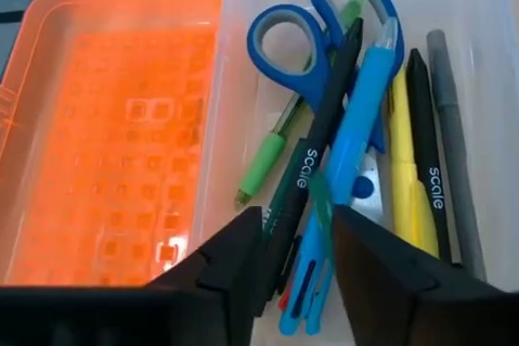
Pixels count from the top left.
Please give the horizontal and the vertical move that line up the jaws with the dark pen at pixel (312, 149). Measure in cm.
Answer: right: 1.0, then up: 0.6
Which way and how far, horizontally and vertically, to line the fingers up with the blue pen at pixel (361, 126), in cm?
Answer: right: 3.1, then up: 1.8
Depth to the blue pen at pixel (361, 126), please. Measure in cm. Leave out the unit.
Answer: 15.3
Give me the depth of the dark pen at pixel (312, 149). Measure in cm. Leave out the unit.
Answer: 16.0
